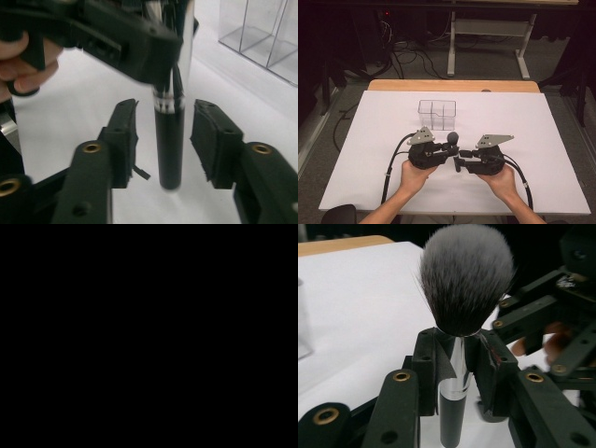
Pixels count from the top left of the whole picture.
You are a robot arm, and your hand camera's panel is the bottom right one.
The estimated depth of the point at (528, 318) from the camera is 151 millimeters.
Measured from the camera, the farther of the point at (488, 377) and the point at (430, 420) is the point at (430, 420).
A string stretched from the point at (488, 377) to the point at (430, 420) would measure 143 millimeters.
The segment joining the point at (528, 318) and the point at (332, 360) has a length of 202 millimeters.
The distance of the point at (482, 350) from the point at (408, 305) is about 265 millimeters.
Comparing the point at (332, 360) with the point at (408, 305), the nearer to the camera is the point at (332, 360).
